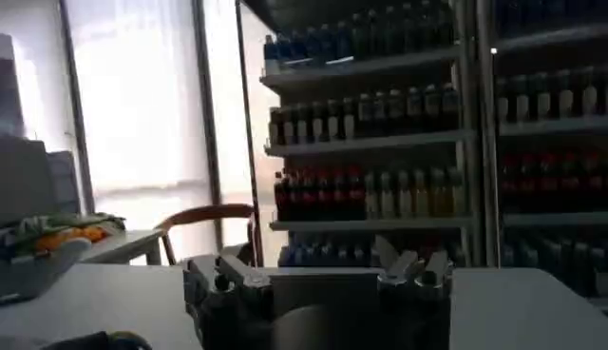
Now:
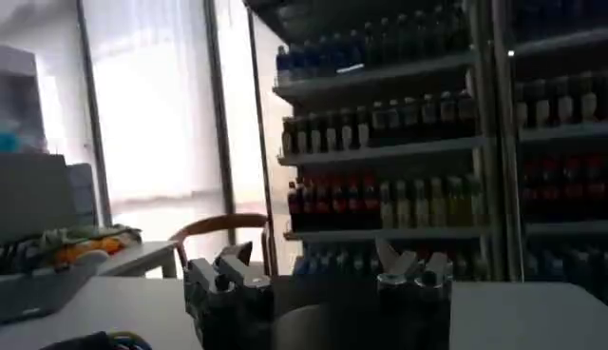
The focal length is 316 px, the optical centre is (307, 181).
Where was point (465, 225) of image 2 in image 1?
[447, 216]
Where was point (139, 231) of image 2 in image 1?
[123, 220]
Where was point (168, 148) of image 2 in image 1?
[153, 137]
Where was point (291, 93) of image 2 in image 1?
[278, 83]
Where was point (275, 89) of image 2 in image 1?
[262, 79]
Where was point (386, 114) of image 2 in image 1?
[372, 106]
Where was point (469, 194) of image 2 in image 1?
[451, 186]
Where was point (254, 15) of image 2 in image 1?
[241, 3]
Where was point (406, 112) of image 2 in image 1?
[391, 105]
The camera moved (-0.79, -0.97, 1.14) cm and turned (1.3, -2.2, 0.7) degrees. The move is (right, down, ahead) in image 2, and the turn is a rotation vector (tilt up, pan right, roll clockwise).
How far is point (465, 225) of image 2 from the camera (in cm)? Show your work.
Match in image 1: (447, 216)
Lens distortion: small
With the camera's turn undone = (447, 216) rotated by (-1.3, 2.2, -0.7) degrees = (463, 222)
Disparity in y = 222 - 225 = -3 px, too small to triangulate
Depth ≈ 128.9 cm
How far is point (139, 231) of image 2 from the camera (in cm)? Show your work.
Match in image 1: (123, 220)
Lens distortion: small
With the camera's turn undone = (123, 220) rotated by (-1.3, 2.2, -0.7) degrees = (139, 229)
Disparity in y = 229 - 231 = -2 px, too small to triangulate
Depth ≈ 138.0 cm
